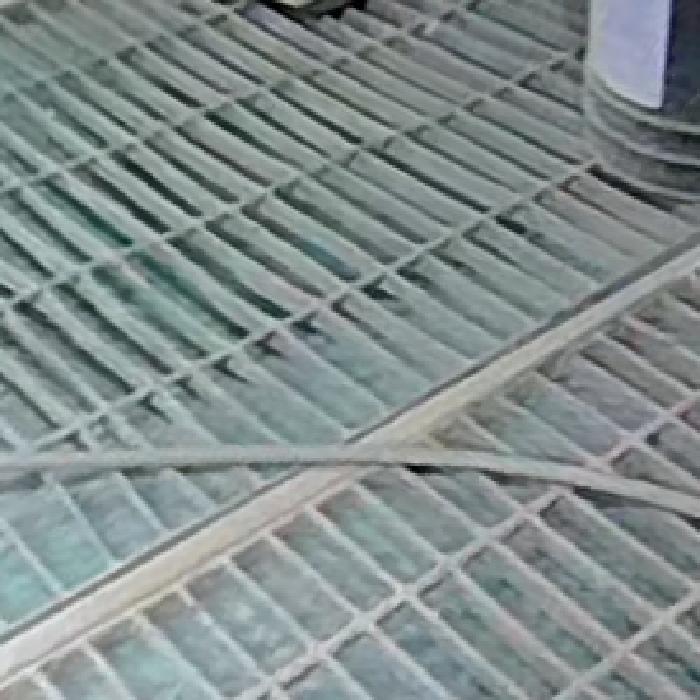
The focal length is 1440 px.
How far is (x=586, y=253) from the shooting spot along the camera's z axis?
4.396ft

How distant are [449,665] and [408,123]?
2.289ft

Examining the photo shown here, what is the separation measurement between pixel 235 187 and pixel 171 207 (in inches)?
2.60

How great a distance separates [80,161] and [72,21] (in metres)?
0.256

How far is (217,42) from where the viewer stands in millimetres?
1670

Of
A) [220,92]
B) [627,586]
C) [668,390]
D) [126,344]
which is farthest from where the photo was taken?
[220,92]

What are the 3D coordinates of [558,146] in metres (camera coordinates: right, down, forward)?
(0.210, -0.205, 1.449)

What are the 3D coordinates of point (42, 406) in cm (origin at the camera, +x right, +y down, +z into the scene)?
(-26.0, 4.7, 122.7)

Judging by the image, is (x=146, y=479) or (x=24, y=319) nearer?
(x=146, y=479)

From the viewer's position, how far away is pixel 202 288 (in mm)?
1353

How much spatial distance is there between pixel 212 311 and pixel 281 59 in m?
0.448

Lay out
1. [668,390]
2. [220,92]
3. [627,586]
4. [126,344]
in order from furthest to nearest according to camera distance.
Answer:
[220,92] → [126,344] → [668,390] → [627,586]

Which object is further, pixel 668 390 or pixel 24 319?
pixel 24 319

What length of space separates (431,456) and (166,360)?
0.282 m

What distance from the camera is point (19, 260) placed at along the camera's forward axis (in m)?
1.372

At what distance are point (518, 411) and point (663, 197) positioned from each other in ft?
1.062

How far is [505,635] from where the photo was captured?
0.996 metres

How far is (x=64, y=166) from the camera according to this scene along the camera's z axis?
1.482 meters

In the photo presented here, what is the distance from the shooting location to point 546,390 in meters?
1.166

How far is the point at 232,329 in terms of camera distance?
4.229ft

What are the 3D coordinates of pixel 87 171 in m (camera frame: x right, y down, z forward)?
(-0.267, -0.181, 1.478)

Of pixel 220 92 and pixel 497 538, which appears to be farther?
pixel 220 92

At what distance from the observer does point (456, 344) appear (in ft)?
4.065
